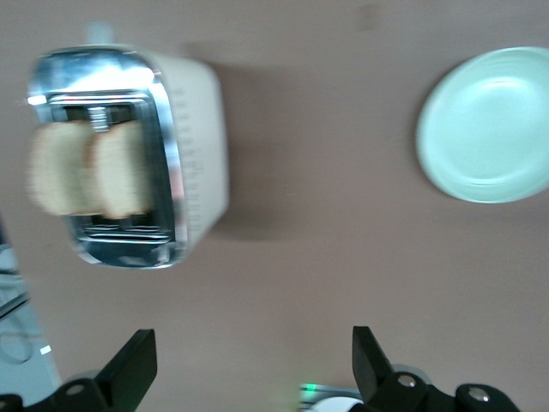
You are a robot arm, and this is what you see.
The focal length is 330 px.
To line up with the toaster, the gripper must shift left.
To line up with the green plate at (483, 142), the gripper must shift right.
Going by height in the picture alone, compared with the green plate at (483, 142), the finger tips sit lower.
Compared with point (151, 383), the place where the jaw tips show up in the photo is higher.
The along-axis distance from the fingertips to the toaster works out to 177 millimeters.
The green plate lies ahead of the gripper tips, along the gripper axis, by 303 millimeters.
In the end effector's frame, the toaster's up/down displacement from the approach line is 169 millimeters up.
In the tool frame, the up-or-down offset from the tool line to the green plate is 129 millimeters up.
